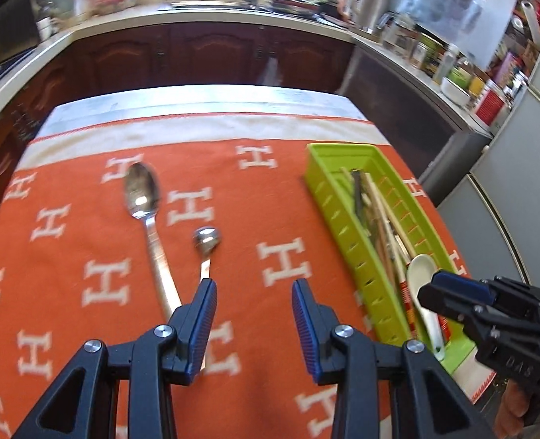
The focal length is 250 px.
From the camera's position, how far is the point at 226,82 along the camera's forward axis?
2.784 feet

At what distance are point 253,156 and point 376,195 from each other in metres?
0.167

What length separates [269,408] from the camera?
156mm

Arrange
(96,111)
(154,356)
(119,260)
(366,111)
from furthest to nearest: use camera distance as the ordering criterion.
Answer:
(366,111) → (96,111) → (119,260) → (154,356)

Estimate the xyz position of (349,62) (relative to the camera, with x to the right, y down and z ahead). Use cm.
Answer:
(36.2, -68.8, 87.9)

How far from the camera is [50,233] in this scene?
18.9cm

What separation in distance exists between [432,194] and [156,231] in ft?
2.660

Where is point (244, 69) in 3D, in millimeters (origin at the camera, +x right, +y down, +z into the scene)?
(-92, -586, 824)

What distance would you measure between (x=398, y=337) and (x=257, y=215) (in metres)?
0.191

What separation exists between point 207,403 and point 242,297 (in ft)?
0.329

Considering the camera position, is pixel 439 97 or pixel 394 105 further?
pixel 394 105

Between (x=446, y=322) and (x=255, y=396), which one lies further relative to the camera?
(x=446, y=322)

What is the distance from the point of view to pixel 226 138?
328 mm

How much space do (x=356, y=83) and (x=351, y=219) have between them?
0.904m

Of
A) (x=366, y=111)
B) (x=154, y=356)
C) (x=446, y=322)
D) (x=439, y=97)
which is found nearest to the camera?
(x=154, y=356)

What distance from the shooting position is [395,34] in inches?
28.99

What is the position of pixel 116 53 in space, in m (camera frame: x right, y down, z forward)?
(-0.520, -0.579, 0.578)

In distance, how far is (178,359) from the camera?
68 millimetres

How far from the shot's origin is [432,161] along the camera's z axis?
630mm

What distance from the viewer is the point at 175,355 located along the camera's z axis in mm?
69

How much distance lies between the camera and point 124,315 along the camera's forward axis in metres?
0.173

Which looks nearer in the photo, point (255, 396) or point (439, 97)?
point (255, 396)

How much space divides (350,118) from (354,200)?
0.907ft
